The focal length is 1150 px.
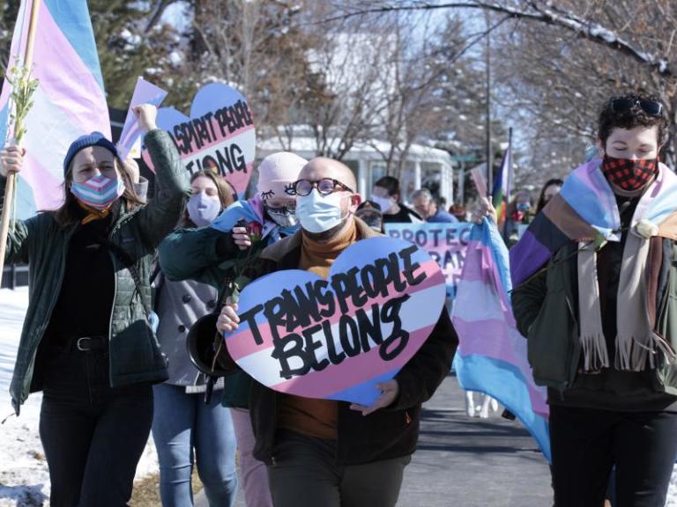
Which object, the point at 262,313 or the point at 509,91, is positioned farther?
the point at 509,91

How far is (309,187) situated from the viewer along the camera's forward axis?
3.89 metres

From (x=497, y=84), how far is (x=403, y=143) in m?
5.23

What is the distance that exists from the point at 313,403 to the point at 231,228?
40.9 inches

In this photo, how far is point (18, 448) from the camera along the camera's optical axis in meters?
7.08

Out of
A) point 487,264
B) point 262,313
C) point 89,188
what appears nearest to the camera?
point 262,313

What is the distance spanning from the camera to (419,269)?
12.7ft

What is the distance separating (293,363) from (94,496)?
1.09 metres

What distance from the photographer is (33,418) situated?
308 inches

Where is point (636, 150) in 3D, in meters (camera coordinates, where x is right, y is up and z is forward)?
(1.07, 0.37, 4.12)

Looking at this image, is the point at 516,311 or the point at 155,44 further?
the point at 155,44

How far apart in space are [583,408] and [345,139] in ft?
83.1

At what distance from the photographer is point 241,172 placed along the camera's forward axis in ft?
26.7

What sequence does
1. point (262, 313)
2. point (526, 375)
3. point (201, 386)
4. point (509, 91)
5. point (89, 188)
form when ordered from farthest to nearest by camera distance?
point (509, 91) > point (526, 375) > point (201, 386) > point (89, 188) > point (262, 313)

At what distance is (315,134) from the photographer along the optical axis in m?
31.0

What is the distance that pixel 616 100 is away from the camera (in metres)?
4.16

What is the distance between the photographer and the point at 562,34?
58.9ft

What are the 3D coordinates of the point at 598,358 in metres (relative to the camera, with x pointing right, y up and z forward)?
(0.91, -0.37, 4.00)

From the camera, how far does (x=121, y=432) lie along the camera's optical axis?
441 centimetres

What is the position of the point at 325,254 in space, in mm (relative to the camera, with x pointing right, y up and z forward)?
(-44, -5, 3979)

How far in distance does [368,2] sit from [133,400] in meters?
8.09

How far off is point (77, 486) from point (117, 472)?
19cm
